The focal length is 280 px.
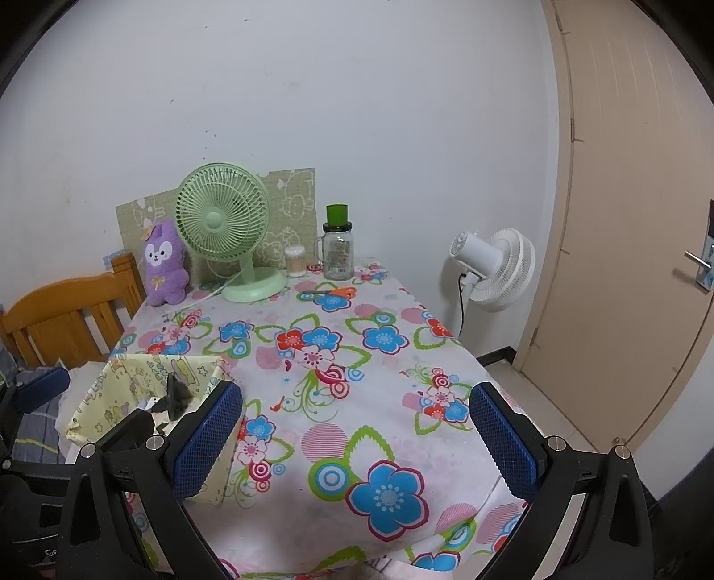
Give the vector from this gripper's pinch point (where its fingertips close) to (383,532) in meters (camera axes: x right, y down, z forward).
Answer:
(0.027, 0.187, 0.071)

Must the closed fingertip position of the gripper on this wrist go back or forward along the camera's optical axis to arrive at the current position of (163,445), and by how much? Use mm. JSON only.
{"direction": "back", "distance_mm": 67}

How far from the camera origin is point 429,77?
595mm

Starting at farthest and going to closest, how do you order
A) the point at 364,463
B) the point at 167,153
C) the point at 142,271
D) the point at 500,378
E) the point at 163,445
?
the point at 500,378 > the point at 142,271 > the point at 167,153 > the point at 364,463 > the point at 163,445

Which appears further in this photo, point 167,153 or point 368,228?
point 368,228

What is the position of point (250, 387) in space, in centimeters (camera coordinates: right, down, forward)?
(-15.6, 12.3, 37.8)

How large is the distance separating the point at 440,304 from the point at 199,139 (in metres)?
0.987

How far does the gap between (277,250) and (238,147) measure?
1.034ft

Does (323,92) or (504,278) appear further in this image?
(504,278)

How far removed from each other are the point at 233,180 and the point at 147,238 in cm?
34.6

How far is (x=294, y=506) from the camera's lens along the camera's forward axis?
22.7 centimetres

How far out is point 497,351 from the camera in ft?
4.335

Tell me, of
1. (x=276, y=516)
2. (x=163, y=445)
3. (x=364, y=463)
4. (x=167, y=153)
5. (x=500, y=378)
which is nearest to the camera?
(x=163, y=445)

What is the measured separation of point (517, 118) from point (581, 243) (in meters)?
0.575

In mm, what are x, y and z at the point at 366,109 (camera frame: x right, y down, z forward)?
(33, -539, 617)

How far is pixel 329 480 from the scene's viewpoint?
0.843 feet

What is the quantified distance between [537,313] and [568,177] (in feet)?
2.243

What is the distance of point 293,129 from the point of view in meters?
0.600

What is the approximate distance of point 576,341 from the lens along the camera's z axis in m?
0.941

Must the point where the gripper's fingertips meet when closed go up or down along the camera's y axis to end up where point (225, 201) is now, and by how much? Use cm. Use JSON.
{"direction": "up", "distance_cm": 23.6}

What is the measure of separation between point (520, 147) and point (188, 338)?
1.222 meters

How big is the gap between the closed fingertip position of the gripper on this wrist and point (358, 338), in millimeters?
356

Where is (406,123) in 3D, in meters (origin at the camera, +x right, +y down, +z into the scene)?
(0.151, -0.531, 0.665)

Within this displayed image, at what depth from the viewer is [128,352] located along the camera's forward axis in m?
0.431

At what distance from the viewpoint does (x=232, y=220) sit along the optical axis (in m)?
0.477

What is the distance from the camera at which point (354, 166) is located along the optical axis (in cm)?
69.8

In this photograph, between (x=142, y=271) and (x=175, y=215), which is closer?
(x=175, y=215)
